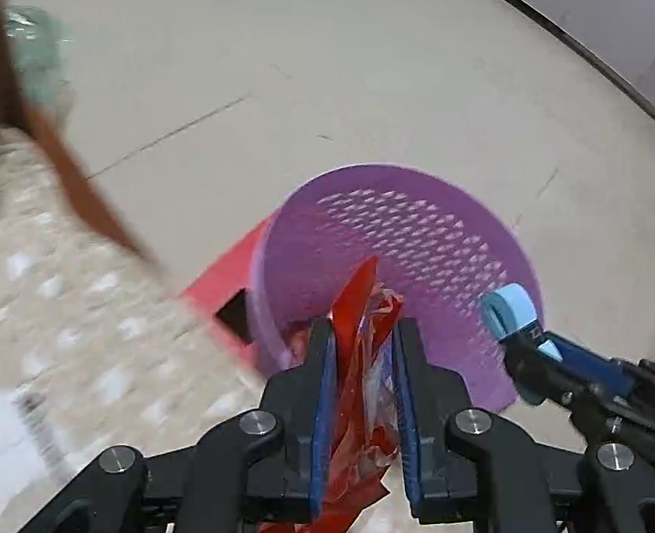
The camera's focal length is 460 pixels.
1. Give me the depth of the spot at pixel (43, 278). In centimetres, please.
~22.8 centimetres
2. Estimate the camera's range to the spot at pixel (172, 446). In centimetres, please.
~20.4 centimetres
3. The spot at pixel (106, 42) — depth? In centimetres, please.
~93.4 centimetres
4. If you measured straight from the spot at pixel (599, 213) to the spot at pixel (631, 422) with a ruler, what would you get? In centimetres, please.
~105.7 centimetres
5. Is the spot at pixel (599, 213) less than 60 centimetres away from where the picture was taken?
No
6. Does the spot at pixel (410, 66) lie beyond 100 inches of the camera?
No
